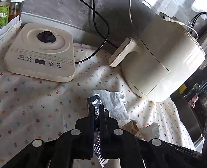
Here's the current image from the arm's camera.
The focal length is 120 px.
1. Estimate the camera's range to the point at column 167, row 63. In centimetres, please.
29.6 cm
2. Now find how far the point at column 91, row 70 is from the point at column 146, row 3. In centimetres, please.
33.4 cm
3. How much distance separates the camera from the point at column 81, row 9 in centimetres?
35.4 cm
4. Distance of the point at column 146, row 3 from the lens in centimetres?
37.4 cm
